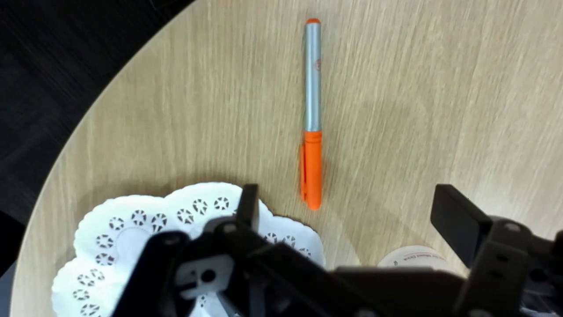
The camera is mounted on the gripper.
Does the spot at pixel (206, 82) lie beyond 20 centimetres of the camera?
yes

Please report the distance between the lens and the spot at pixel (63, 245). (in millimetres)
271

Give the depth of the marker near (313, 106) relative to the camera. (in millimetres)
237

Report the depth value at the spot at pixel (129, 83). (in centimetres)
23.2

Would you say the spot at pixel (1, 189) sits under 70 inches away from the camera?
yes

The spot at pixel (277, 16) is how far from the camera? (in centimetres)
22.4

